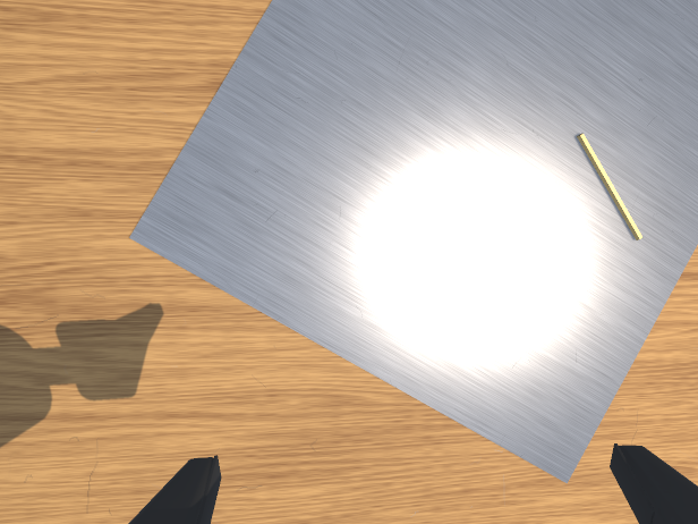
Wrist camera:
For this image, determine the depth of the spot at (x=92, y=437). 31.9cm
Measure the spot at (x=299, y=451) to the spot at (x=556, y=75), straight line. 26.1cm
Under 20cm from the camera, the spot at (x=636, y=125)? no
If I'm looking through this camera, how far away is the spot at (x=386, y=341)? 34.4cm
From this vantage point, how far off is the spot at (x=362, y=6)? 33.4cm
